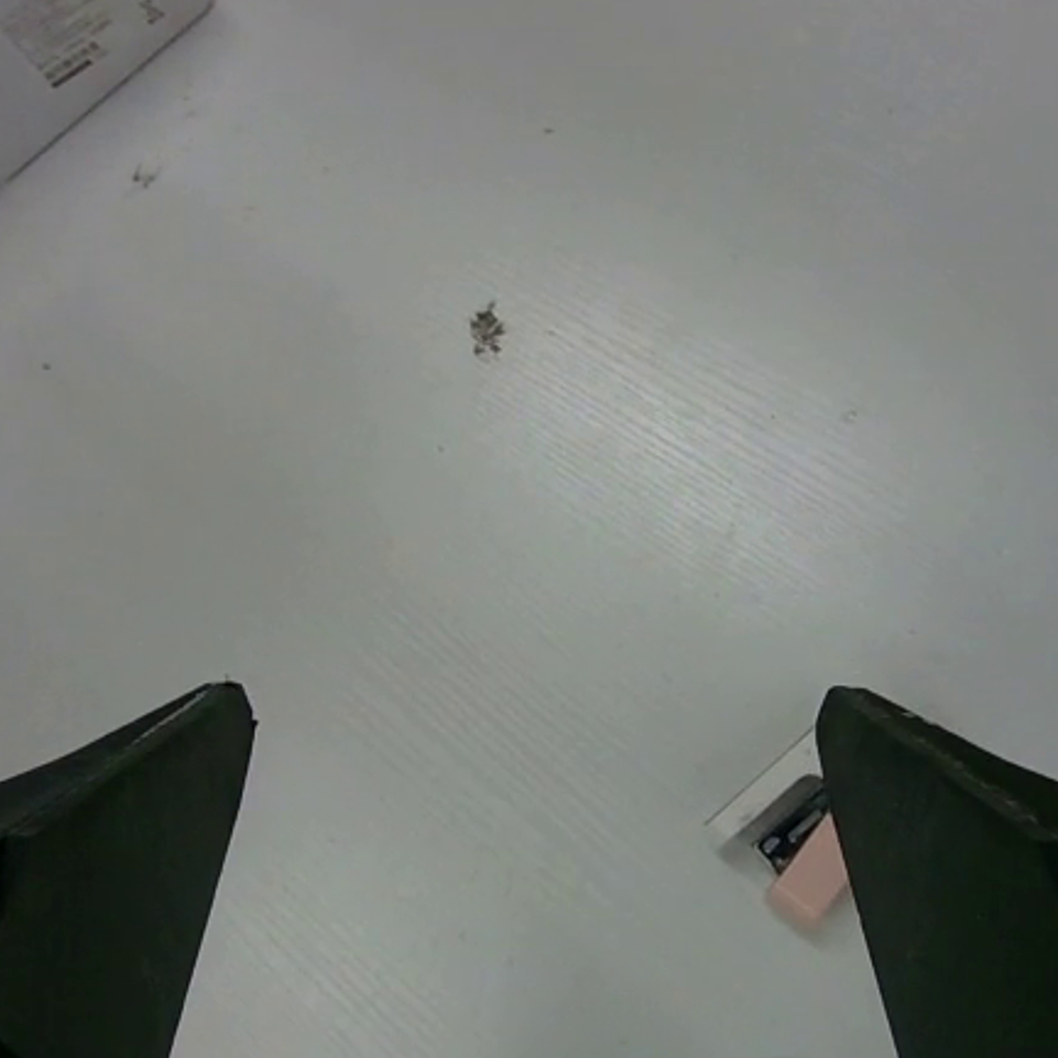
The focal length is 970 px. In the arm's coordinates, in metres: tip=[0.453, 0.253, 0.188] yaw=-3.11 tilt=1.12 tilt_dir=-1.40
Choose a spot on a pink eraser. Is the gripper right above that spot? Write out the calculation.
Pink eraser: pixel (811, 882)
Where the gripper would land: (683, 761)
Gap right in the picture ≈ 0.039 m
Gap up in the picture ≈ -0.036 m
Picture right, in the arm's axes = (cos(yaw), sin(yaw)) = (cos(-3.11), sin(-3.11)) = (-1.000, -0.032)
Picture up, in the arm's axes = (-sin(yaw), cos(yaw)) = (0.032, -1.000)
Move = gap right * picture right + gap up * picture up = 0.039 * (-1.000, -0.032) + (-0.036) * (0.032, -1.000) = (-0.040, 0.035) m
Goal = tip + move = (0.453, 0.253) + (-0.040, 0.035) = (0.413, 0.288) m
Length of the move = sqrt((-0.040)^2 + 0.035^2) = 0.053 m
Lined up (within 0.02 m)? 0.053 >= 0.02, so no
